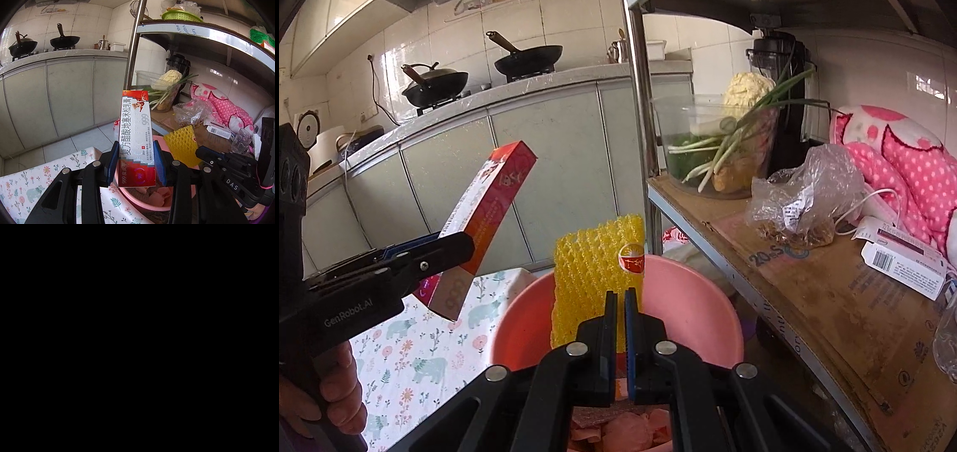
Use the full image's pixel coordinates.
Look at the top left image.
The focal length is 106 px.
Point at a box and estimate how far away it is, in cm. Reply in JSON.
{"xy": [136, 136], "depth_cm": 12.5}
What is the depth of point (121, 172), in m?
0.102
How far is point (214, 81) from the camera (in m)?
0.503
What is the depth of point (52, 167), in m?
0.183
